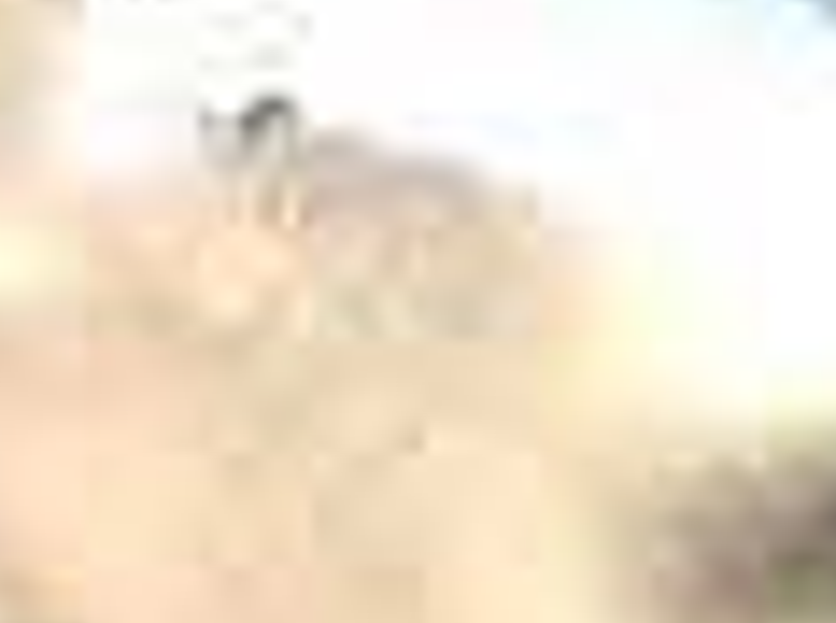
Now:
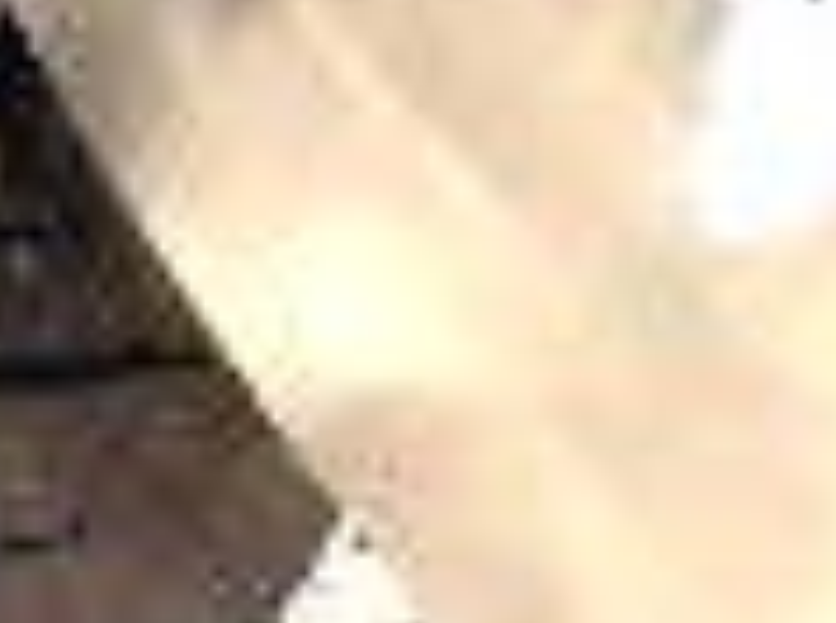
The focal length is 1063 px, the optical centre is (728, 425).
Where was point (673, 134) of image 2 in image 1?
[69, 70]
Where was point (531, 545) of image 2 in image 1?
[13, 516]
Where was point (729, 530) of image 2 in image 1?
[184, 489]
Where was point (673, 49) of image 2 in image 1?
out of view
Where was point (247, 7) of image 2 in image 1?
out of view
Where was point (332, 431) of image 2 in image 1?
out of view
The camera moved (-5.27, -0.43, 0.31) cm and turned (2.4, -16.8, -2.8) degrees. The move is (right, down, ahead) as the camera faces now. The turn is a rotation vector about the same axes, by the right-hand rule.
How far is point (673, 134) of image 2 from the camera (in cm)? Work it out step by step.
Same point in image 1: (69, 70)
Lens distortion: too large to triangulate
Depth by eye ≈ 22.7 cm
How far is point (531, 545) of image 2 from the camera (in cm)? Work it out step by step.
Same point in image 1: (13, 516)
Lens distortion: too large to triangulate
Depth by eye ≈ 27.2 cm
